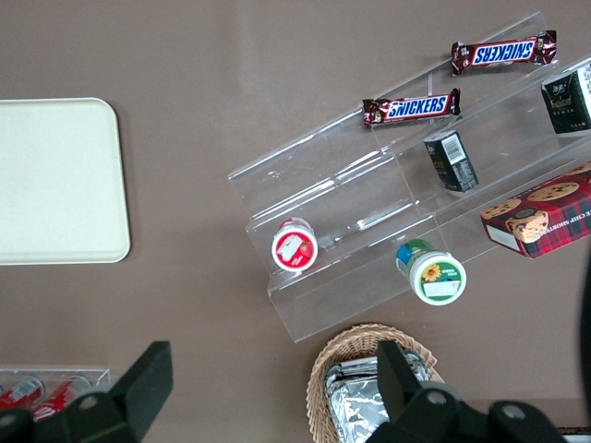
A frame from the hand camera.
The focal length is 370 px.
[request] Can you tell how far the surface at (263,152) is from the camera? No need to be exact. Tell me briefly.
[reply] I'd estimate 561 millimeters.
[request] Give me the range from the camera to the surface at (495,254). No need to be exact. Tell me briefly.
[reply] It's roughly 587 millimeters from the lens.
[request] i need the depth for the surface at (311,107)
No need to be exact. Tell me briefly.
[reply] The depth is 550 millimeters.
